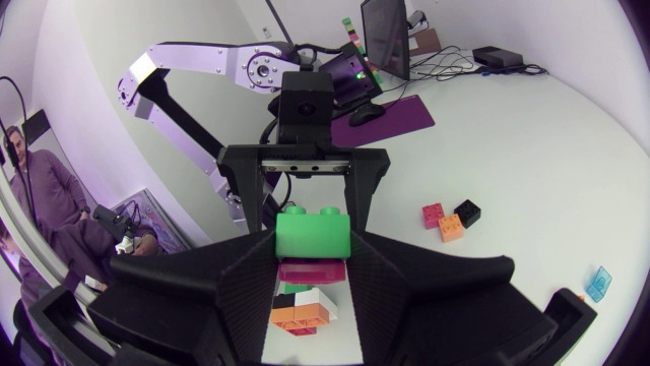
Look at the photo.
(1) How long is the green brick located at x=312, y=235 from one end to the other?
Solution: 3.1 centimetres
